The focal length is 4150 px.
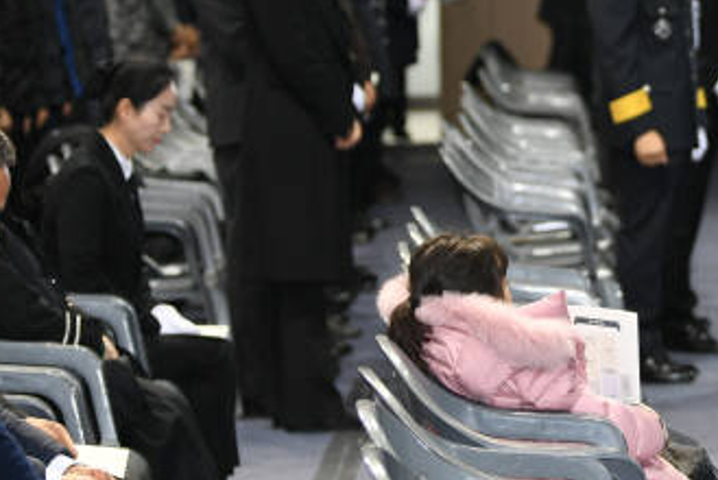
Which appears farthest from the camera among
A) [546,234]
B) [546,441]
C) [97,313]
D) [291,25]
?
[546,234]

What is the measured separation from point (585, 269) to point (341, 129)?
1.36 metres

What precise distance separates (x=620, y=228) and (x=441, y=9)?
1740 cm

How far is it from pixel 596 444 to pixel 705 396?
5.85 metres

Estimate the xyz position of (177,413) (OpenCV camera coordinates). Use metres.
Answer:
(-0.37, 0.36, 8.57)

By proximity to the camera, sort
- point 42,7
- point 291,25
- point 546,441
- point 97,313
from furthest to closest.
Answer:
point 42,7 > point 291,25 > point 97,313 > point 546,441

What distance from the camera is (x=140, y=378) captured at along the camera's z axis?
29.3 ft

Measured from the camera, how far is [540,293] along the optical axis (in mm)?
9491

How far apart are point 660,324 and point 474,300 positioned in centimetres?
654

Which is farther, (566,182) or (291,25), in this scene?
(566,182)

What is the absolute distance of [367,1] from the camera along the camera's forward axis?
18155 millimetres

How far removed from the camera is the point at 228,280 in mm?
12304

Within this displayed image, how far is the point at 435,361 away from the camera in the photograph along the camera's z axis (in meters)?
7.42

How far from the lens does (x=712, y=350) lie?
1436 centimetres

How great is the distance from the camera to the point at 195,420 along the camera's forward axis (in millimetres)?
9120

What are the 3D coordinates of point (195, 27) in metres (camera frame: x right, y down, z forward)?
(-0.79, -1.03, 20.17)

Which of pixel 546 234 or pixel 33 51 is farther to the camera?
pixel 33 51

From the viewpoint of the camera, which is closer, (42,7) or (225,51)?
(225,51)

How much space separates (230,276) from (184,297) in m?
0.81

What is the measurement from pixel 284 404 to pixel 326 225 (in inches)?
22.4

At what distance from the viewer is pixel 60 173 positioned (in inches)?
375

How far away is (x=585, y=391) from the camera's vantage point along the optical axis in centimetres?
747

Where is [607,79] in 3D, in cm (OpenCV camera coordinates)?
(78, -51, 1307)
